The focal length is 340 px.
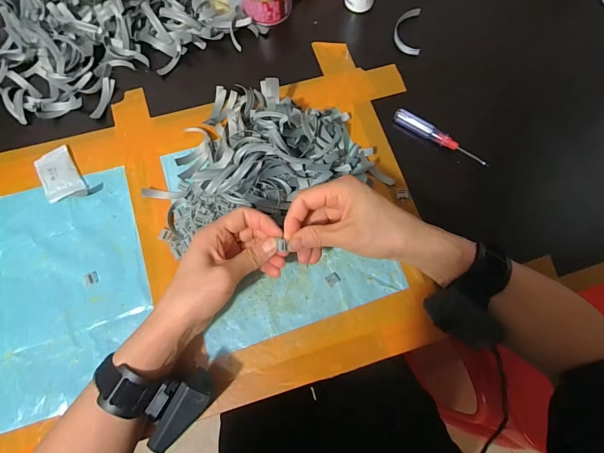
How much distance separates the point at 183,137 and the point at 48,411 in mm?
316

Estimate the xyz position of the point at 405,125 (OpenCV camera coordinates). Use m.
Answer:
(0.125, -0.121, 0.413)

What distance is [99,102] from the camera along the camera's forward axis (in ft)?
1.39

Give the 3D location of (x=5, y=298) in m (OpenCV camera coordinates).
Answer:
(-0.312, 0.076, 0.362)

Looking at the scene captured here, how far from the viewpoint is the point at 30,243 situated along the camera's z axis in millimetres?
377

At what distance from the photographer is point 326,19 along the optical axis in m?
0.49

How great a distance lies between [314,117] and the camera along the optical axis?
368 millimetres

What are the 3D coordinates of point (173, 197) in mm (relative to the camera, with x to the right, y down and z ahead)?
(-145, -32, 388)

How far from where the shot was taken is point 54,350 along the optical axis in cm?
34.5

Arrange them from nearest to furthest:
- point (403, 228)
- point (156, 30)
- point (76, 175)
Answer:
point (403, 228), point (76, 175), point (156, 30)

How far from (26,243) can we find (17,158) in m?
0.11

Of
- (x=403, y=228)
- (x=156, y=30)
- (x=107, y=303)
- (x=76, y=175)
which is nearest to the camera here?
(x=403, y=228)

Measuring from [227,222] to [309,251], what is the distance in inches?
3.25

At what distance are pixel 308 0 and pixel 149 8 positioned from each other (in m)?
0.21

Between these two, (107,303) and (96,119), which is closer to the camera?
(107,303)

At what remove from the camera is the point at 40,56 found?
433 millimetres

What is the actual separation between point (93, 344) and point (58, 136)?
0.26 m

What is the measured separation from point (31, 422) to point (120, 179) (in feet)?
0.84

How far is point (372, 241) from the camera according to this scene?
29.7cm

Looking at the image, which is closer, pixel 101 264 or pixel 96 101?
pixel 101 264

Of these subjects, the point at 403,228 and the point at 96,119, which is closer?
the point at 403,228

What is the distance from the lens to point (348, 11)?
0.47 meters

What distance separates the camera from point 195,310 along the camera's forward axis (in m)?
0.29
